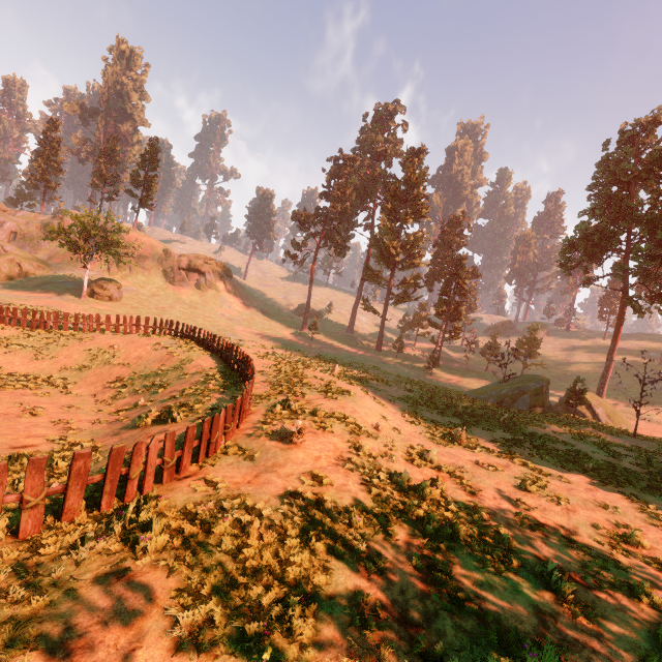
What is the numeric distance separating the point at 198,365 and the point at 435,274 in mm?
44579

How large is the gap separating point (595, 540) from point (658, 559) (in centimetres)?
147

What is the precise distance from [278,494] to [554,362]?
66305mm

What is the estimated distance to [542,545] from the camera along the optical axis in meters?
8.45

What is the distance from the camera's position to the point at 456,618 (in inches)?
224

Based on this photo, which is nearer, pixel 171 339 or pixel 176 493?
pixel 176 493

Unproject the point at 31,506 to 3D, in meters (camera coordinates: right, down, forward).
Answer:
(-5.00, 2.93, 5.53)

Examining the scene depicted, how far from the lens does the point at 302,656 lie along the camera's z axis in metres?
4.45

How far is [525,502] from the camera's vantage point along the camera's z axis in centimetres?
1067

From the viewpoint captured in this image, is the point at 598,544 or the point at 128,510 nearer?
the point at 128,510

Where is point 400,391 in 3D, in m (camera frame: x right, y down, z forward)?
(5.83, 5.05, 27.64)

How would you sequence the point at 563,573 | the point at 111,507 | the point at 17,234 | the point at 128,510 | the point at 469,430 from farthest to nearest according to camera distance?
the point at 17,234, the point at 469,430, the point at 563,573, the point at 111,507, the point at 128,510

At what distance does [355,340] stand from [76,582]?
53520 mm

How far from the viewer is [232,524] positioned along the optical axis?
6523 millimetres

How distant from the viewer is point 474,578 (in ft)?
22.2

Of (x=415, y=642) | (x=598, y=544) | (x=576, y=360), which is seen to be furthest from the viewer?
(x=576, y=360)

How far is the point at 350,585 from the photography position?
589 centimetres

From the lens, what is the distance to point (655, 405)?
135 feet

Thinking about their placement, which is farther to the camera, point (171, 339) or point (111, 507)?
point (171, 339)

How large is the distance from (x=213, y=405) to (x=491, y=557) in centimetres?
1030

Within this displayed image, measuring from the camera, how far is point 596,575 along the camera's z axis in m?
7.66

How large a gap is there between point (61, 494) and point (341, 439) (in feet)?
25.9

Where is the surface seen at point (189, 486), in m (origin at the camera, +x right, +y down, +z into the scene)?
(-3.28, 3.62, 7.70)
